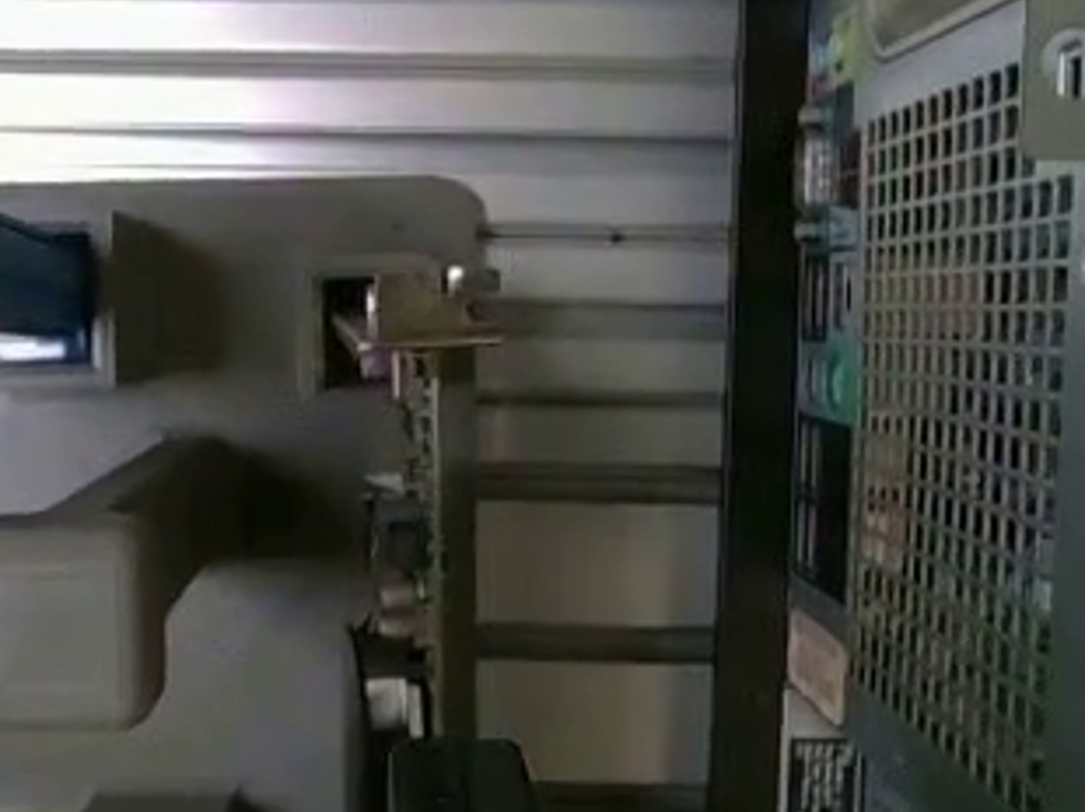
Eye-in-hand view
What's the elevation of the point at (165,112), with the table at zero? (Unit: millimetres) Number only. 0
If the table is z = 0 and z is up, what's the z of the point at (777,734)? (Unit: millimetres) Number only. 19
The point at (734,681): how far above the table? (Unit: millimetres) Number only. 17
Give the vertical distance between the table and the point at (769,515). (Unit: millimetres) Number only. 19
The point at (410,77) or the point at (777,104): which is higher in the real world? point at (777,104)
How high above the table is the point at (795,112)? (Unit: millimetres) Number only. 21
